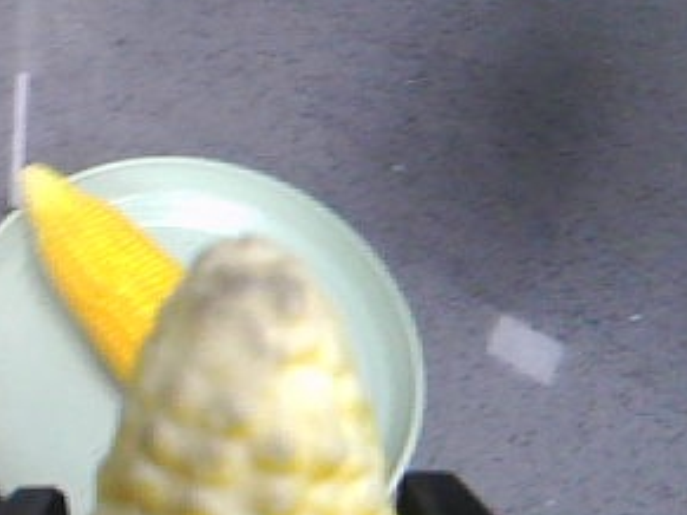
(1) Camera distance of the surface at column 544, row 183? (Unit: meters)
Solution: 0.613 meters
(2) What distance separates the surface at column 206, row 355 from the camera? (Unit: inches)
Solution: 3.7 inches
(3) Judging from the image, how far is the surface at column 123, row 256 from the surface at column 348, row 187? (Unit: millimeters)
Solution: 152 millimeters
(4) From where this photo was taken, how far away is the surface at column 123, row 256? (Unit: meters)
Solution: 0.455 meters
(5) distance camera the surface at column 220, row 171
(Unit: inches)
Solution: 20.6 inches
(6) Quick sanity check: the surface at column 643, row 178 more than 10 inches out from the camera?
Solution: yes
